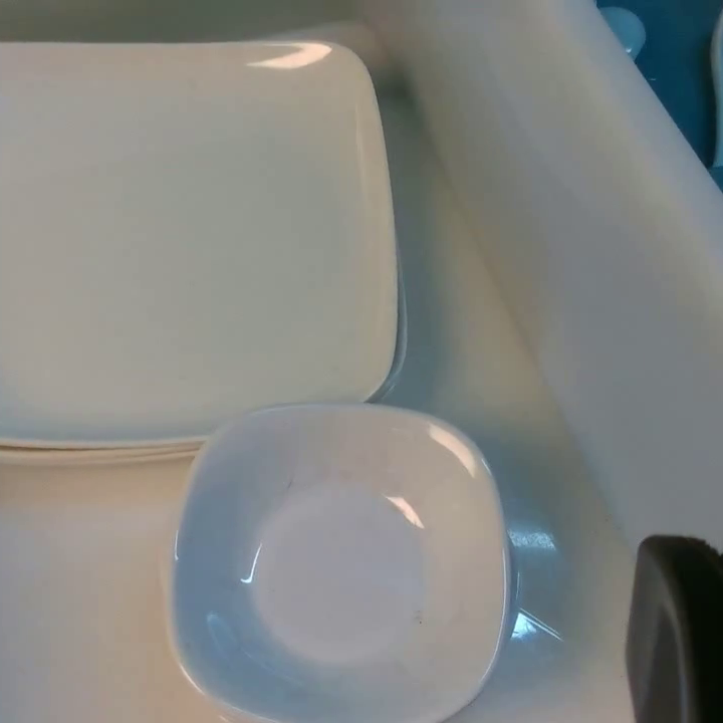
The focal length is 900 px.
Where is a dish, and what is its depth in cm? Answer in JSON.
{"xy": [339, 585], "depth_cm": 36.5}
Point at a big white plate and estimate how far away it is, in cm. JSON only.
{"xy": [139, 287], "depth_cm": 44.7}
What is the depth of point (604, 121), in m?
0.344
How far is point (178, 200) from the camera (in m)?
0.472
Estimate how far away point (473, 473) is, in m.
0.353
